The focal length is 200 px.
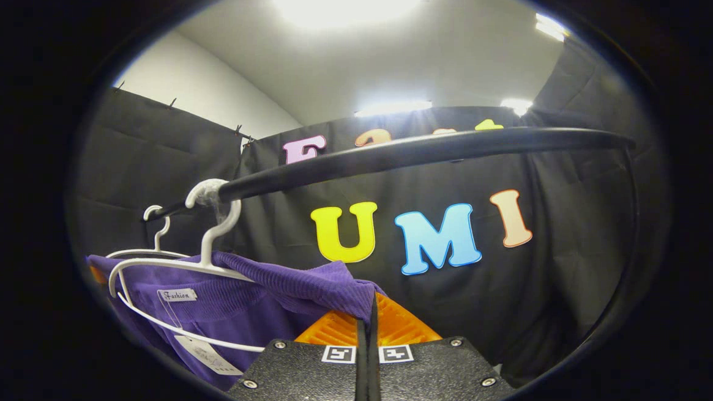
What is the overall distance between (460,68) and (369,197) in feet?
8.035

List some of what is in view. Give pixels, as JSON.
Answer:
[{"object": "black rail", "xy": [415, 152]}]

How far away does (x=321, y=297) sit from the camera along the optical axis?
10.6 cm

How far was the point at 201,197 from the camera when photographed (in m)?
0.154

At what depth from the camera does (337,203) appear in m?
1.001

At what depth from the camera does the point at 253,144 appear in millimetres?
1256

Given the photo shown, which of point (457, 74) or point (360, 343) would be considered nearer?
point (360, 343)

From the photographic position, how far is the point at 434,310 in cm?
68.4

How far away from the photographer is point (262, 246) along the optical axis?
0.954 m

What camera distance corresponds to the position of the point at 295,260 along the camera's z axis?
93.0 centimetres

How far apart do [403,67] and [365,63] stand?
48.8 cm

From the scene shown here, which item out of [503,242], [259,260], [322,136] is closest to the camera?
[503,242]

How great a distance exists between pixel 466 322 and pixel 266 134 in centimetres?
255.0

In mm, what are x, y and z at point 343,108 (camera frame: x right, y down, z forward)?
(-217, -1632, 2757)

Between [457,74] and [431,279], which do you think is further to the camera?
[457,74]

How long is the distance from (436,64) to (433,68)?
0.270 feet

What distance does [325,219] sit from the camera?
986 mm

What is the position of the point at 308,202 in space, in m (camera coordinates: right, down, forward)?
(-0.258, 0.009, 1.036)
